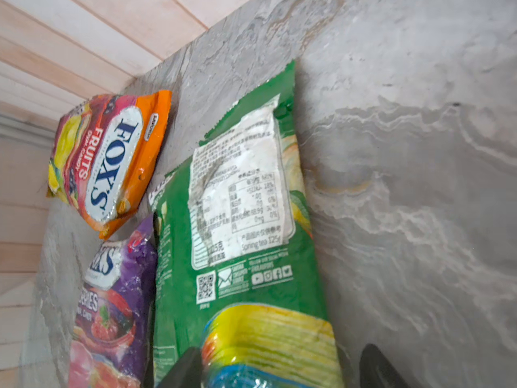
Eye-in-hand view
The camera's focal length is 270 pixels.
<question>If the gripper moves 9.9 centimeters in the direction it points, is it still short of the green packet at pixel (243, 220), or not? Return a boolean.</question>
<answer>False</answer>
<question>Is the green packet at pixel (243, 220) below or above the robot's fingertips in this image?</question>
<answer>Above.</answer>
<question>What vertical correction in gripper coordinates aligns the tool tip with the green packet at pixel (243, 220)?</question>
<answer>Up by 3.0 centimeters.</answer>
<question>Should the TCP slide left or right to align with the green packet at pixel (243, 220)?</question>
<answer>Left.</answer>
